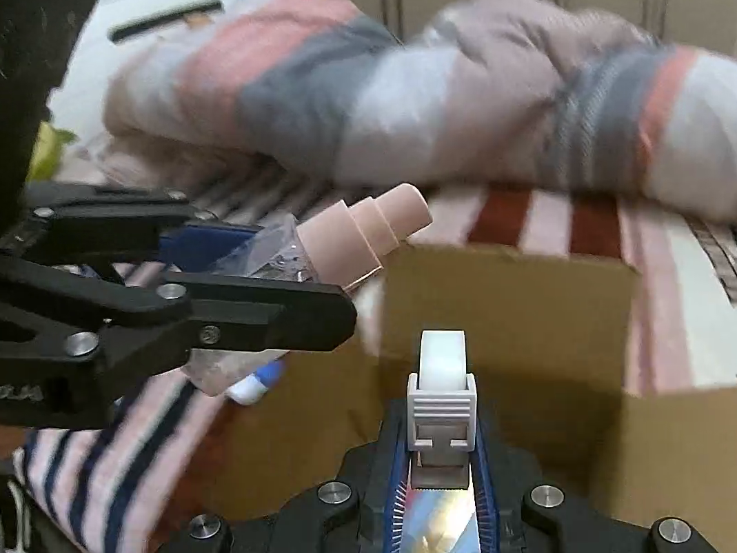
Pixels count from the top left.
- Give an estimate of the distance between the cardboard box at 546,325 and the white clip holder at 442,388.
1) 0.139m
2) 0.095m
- 1)
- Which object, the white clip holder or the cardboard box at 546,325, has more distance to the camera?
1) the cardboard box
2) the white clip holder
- 1)
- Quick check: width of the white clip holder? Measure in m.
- 0.017m
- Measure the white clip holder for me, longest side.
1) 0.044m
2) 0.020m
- 1)
